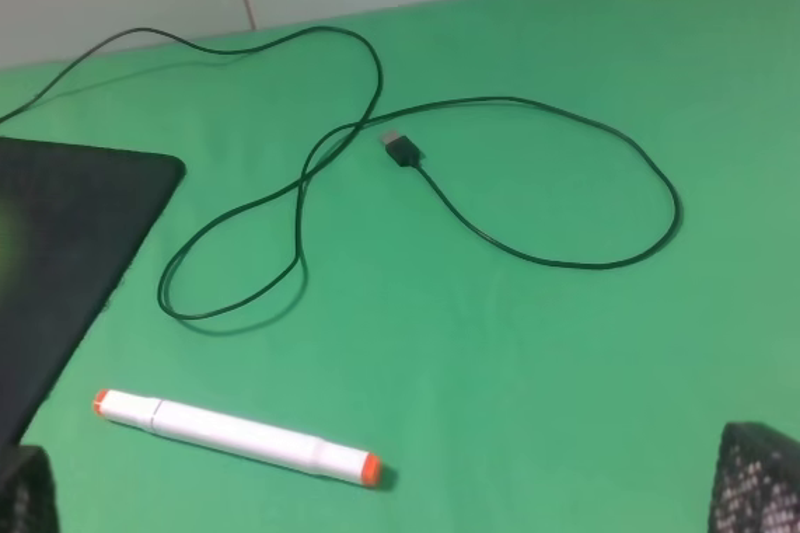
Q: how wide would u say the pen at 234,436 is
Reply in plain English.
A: The estimated width of the pen at 234,436 is 1.8 centimetres.
